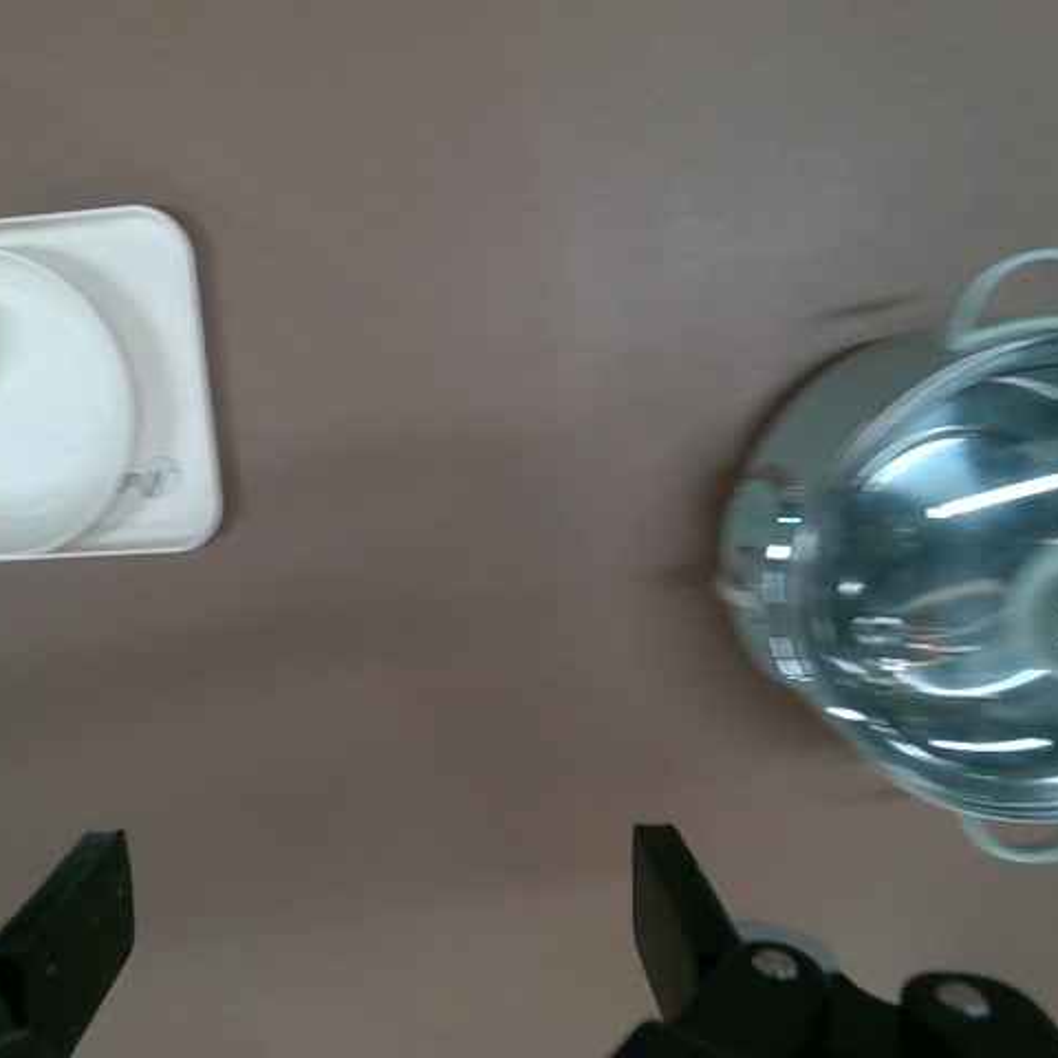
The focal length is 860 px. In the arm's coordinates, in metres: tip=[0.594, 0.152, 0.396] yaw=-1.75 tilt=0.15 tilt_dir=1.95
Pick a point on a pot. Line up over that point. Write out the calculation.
Pot: at (931, 556)
Spot straight below the gripper: (494, 505)
Gap right in the image ~ 0.256 m
Gap up in the image ~ -0.024 m
Image right, in the arm's axes = (cos(yaw), sin(yaw)) = (cos(-1.75), sin(-1.75)) = (-0.178, -0.984)
Image up, in the arm's axes = (-sin(yaw), cos(yaw)) = (0.984, -0.178)
Move = gap right * image right + gap up * image up = 0.256 * (-0.178, -0.984) + (-0.024) * (0.984, -0.178) = (-0.069, -0.248) m
New position = tip + move = (0.594, 0.152) + (-0.069, -0.248) = (0.525, -0.096) m
Distance to move = sqrt((-0.069)**2 + (-0.248)**2) = 0.257 m
Lined up before moving (within 0.02 m)? 0.257 >= 0.02, so no
